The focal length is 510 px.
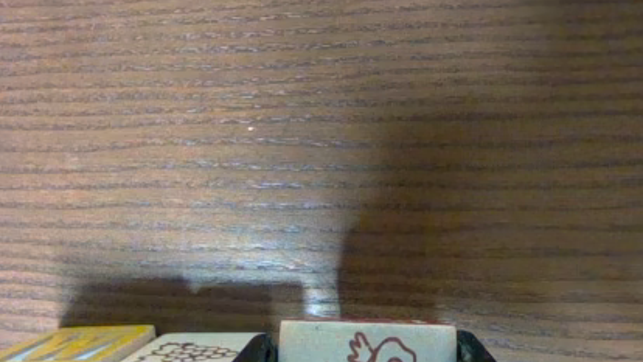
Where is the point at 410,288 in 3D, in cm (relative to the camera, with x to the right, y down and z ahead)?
(2.2, 2.6, 12.3)

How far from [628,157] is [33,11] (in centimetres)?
15.7

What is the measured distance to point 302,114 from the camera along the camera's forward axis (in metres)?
0.128

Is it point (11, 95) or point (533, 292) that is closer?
point (533, 292)

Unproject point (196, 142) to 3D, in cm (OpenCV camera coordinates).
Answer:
(-3.2, -1.0, 13.3)

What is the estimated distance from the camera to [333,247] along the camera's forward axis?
0.126 meters

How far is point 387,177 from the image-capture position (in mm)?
124

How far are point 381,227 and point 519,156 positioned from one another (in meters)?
0.037

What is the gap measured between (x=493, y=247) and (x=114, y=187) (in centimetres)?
9.9

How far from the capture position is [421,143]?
0.122m

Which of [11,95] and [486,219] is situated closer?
[486,219]

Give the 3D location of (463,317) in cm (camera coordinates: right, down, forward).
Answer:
(3.5, 3.3, 12.0)

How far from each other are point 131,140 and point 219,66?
0.101 ft

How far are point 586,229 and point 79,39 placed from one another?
0.453ft

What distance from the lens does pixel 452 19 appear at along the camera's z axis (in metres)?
0.121

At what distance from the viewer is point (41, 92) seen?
0.141m

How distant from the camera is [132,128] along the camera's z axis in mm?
136

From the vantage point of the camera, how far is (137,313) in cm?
13.6

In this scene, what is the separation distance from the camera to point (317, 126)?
127 millimetres

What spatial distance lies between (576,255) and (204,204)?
93mm
